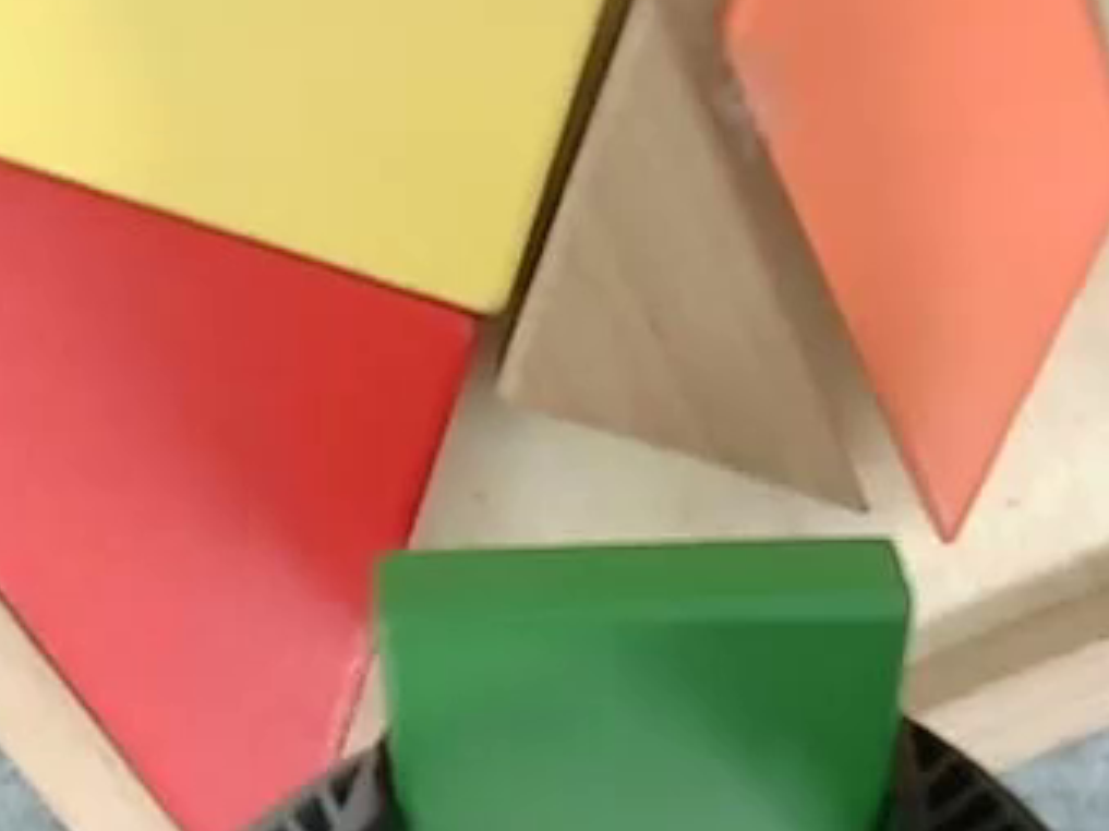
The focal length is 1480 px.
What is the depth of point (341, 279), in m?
0.12
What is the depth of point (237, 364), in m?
0.12
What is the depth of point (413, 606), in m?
0.10
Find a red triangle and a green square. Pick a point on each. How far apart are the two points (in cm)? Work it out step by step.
Red triangle: at (63, 443), depth ≈ 12.3 cm
Green square: at (639, 760), depth ≈ 11.1 cm
Difference across the image ≈ 5.3 cm
Depth difference = 12.3 - 11.1 = 1.2 cm
Straight-line distance = √(difference across the image² + depth difference²) = √(5.3² + 1.2²) = 5.4 cm
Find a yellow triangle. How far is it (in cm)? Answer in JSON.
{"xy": [194, 14], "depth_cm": 10.5}
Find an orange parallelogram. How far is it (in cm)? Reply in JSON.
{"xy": [927, 112], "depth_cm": 11.2}
